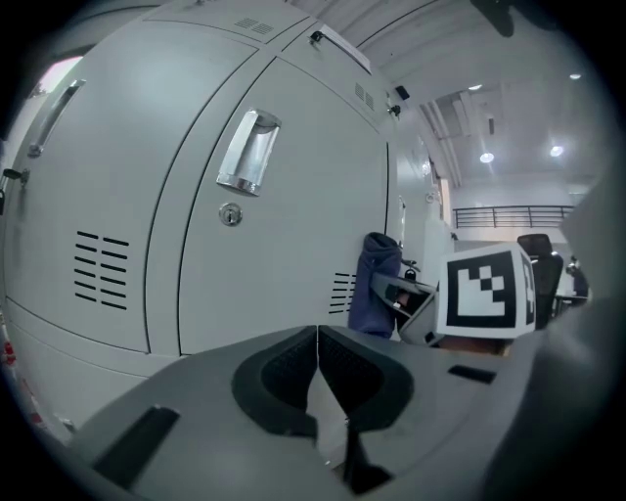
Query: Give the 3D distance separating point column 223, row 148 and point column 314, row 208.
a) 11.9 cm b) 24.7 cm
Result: a) 11.9 cm
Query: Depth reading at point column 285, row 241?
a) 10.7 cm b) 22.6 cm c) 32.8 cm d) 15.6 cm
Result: d) 15.6 cm
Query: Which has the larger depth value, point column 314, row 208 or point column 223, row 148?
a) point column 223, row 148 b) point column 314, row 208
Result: b) point column 314, row 208
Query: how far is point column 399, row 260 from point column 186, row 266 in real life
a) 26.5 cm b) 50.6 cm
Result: a) 26.5 cm
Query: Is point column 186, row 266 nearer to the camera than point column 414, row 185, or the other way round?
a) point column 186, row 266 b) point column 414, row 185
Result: a) point column 186, row 266
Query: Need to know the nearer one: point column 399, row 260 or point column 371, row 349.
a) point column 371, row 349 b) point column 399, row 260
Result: a) point column 371, row 349
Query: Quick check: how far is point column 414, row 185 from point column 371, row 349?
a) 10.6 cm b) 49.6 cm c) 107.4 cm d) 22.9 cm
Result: b) 49.6 cm
